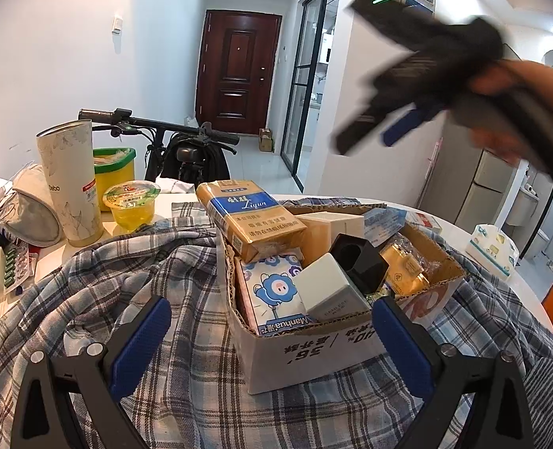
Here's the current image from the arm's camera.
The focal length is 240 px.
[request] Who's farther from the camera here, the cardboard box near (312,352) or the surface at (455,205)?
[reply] The surface at (455,205).
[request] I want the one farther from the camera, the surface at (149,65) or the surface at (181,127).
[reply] The surface at (149,65).
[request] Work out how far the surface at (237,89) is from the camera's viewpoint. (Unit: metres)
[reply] 3.41 m.
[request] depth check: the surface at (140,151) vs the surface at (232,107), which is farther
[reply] The surface at (232,107).
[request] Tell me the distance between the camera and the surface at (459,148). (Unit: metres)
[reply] 1.31 m.
